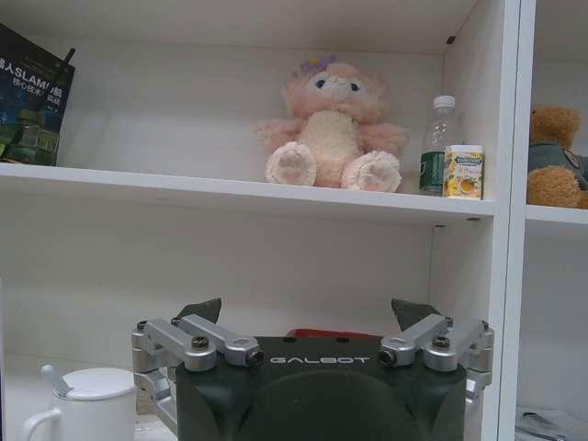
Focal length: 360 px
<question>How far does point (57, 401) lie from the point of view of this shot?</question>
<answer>37 cm.</answer>
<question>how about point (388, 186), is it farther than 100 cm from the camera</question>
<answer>No.</answer>
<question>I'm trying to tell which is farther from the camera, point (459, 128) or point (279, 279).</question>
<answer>Point (279, 279).</answer>
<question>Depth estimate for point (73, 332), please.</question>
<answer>72 cm.</answer>
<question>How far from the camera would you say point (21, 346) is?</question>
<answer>73 cm.</answer>
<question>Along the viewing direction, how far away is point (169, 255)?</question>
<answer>72 cm.</answer>
